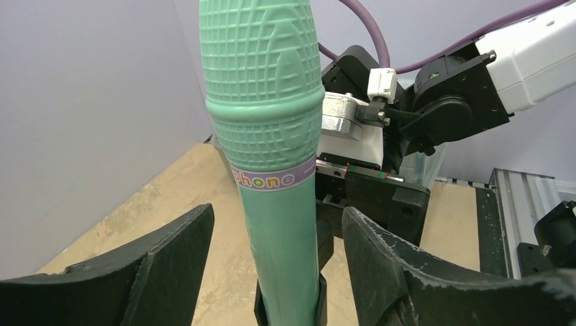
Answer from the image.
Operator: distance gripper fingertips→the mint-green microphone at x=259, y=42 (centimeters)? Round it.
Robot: about 9 cm
